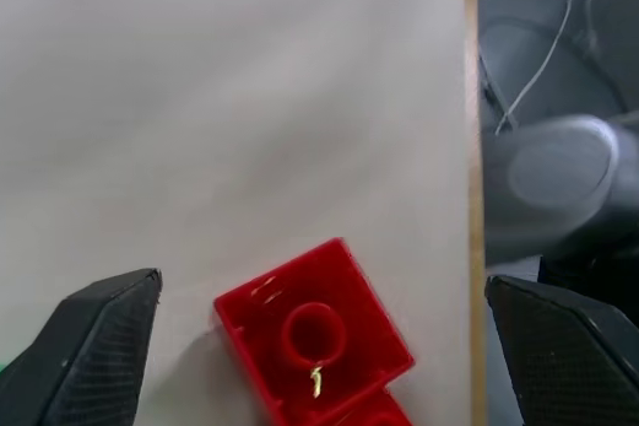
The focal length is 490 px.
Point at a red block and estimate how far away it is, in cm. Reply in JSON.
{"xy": [308, 323], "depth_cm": 10.8}
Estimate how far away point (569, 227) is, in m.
0.298
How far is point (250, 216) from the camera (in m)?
0.134
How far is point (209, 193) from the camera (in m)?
0.134
